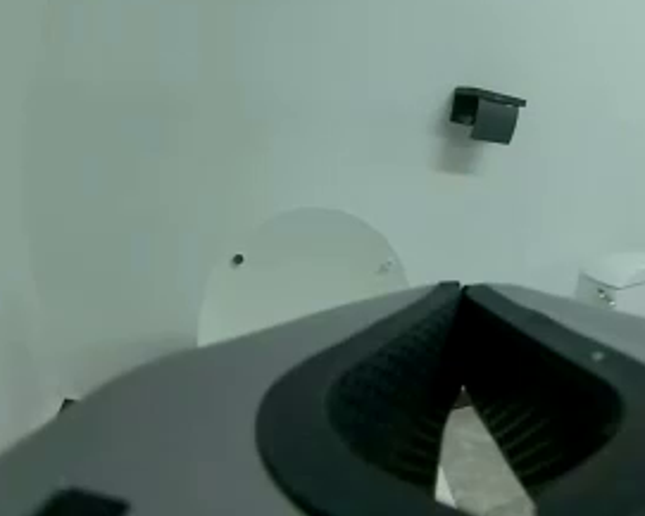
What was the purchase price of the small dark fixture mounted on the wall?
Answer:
The photo cannot show that.
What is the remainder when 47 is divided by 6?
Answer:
The remainder is 5, because 6 multiplied by 7 is 42.
Give me the depth of the point at (472, 179). (in cm) Just the number.
Answer:
93.7
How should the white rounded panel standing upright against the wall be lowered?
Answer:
It should be lowered slowly and with control so that it does not slam down.
Let me know the depth of the point at (339, 103). (in cm) Just the number.
Answer:
80.5
Please determine whether the lid at (301, 269) is closer to the camera than the point at (624, 177). Reply YES or NO.
Answer:
YES
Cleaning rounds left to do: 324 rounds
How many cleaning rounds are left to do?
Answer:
324 rounds
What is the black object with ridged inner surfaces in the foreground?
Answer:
It appears to be the pair of fingers of the gripper carrying the camera.
